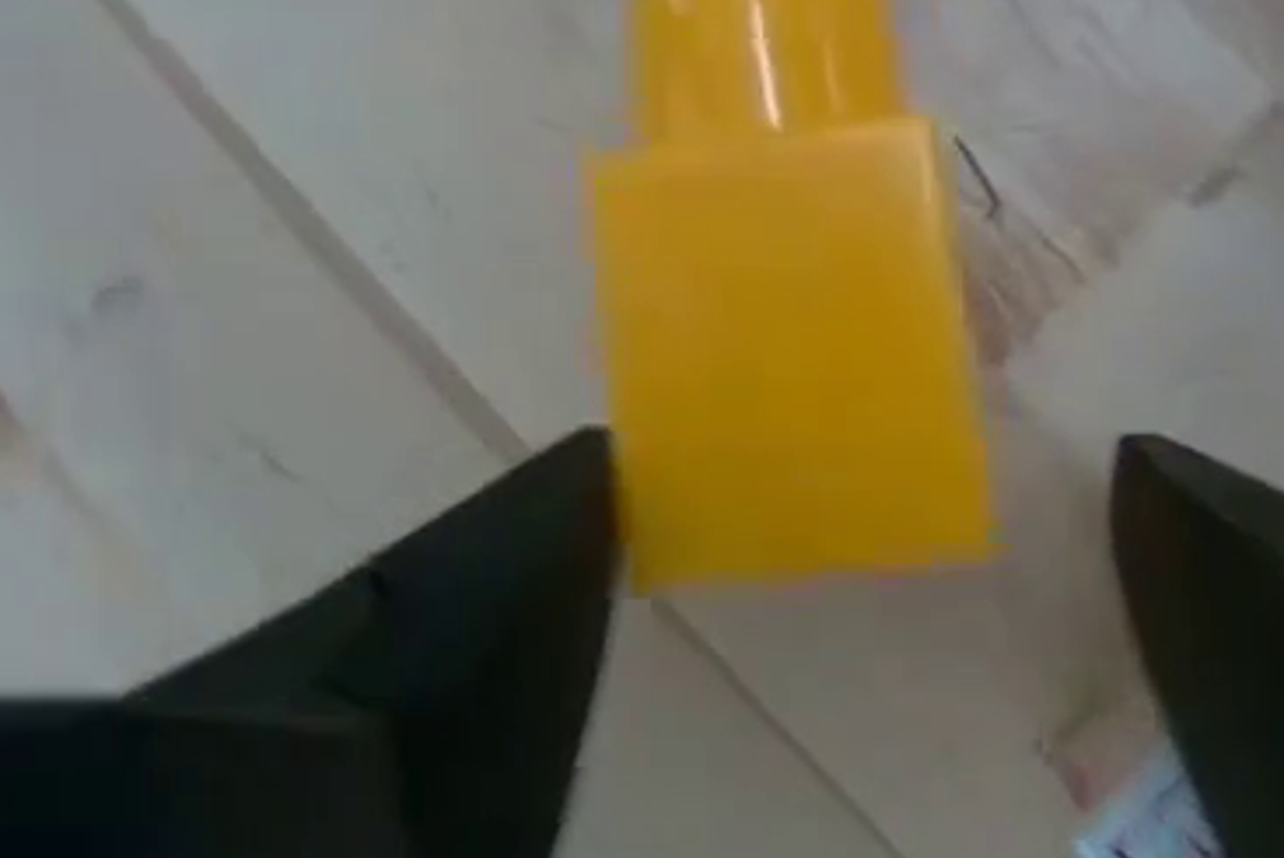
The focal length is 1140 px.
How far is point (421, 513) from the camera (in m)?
0.13
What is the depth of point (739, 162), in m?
0.10
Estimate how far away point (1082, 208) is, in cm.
12.5
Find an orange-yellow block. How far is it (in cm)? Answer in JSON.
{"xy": [781, 309], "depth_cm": 9.6}
